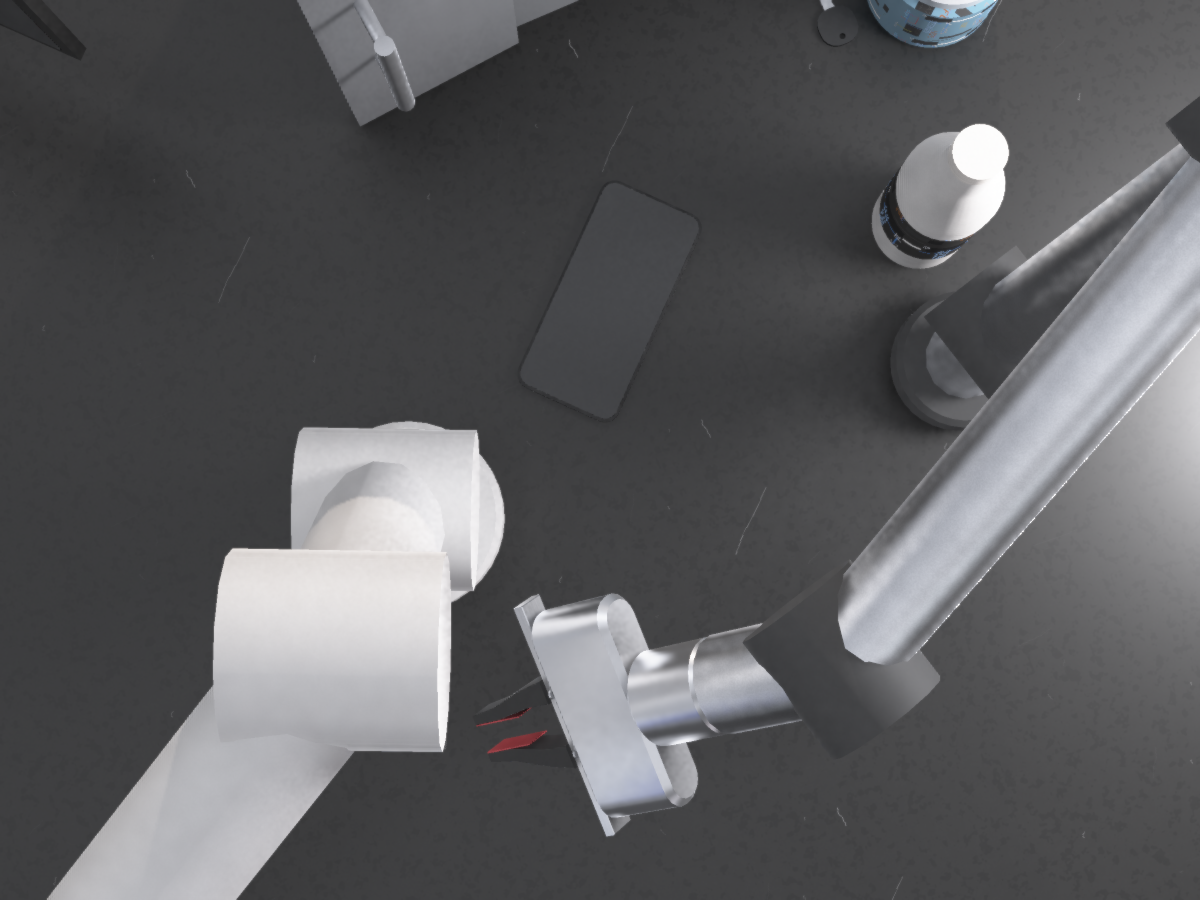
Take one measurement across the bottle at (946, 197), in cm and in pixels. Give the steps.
Actual size ≈ 5.8 cm
Edges: (907, 158), (978, 229)
Size in pixels = √((978 - 907)² + (229 - 158)²) = 100 px
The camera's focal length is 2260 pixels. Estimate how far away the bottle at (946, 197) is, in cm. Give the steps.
Depth = focal length × actual size / size in pixels = 2260 × 5.8 / 100 = 131.1 cm
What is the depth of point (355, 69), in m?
1.31
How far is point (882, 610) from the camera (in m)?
1.04
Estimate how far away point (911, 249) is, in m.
1.38
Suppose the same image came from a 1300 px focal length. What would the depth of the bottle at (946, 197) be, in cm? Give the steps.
Depth = focal length × actual size / size in pixels = 1300 × 5.8 / 100 = 75.4 cm
